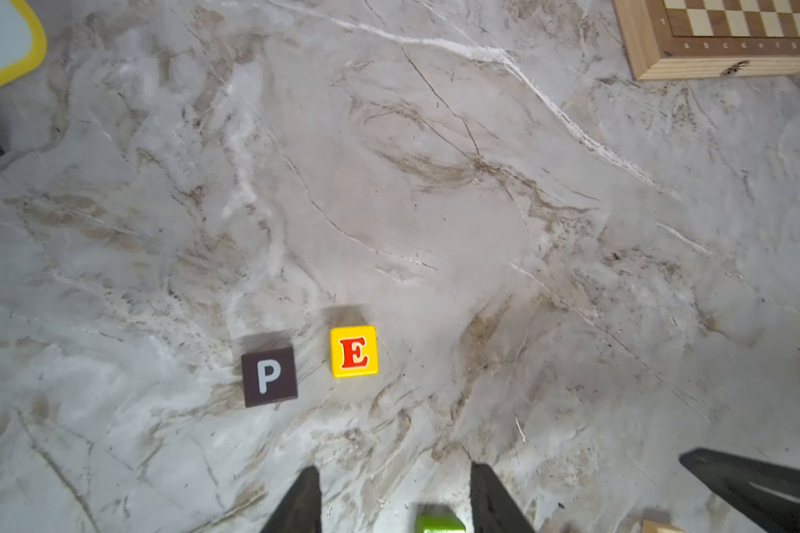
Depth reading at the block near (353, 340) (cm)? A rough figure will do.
22 centimeters
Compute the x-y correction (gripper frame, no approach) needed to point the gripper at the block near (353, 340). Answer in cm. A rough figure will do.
left 3 centimeters, then down 4 centimeters
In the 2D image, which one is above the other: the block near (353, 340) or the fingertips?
the block near (353, 340)
